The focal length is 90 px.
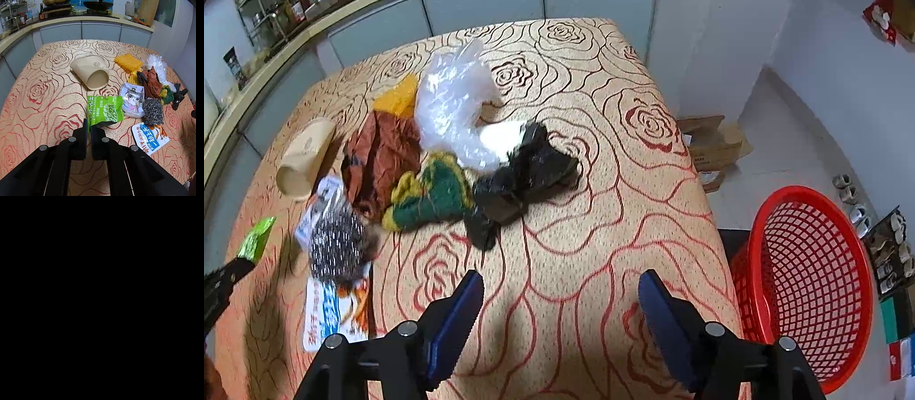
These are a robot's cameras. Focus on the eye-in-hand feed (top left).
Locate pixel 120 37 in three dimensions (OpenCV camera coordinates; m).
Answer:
(0.228, -0.579, 0.738)

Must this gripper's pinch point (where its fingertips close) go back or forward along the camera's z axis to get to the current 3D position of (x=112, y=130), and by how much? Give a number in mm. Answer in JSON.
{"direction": "forward", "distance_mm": 31}

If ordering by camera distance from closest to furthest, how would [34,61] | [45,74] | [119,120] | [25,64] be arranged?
1. [119,120]
2. [45,74]
3. [34,61]
4. [25,64]

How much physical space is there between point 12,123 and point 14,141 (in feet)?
0.14

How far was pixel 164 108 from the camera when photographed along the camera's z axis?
0.661ft

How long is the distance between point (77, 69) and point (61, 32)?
677 millimetres

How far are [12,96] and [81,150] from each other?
251 millimetres

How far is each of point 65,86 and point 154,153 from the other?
247 millimetres

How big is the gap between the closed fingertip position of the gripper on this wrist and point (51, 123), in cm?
8.0

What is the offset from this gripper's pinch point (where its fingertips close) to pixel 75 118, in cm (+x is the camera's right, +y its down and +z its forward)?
(-2.9, 0.2, 3.8)

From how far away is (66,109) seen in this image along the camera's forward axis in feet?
0.58

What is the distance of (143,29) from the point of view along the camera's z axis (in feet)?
2.19

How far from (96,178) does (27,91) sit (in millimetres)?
246

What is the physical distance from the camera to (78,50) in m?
0.32

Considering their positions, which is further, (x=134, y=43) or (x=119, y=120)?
(x=134, y=43)

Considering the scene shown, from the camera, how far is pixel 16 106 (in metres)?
0.16

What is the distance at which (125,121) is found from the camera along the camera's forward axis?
17.4cm

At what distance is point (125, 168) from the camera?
44 millimetres

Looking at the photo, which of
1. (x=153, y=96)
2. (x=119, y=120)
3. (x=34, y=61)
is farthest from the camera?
(x=34, y=61)

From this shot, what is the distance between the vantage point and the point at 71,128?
154 millimetres

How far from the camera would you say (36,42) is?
0.59 metres

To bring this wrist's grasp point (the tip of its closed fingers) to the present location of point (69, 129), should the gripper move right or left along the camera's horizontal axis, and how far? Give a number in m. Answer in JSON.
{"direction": "left", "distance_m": 0.037}

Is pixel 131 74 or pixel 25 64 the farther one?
pixel 25 64

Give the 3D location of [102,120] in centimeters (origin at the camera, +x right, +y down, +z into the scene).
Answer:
(0.5, 2.6, 10.8)

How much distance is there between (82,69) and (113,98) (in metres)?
0.10

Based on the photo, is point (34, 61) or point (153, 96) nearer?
point (153, 96)

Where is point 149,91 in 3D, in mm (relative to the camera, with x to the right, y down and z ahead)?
(117, -14, 188)
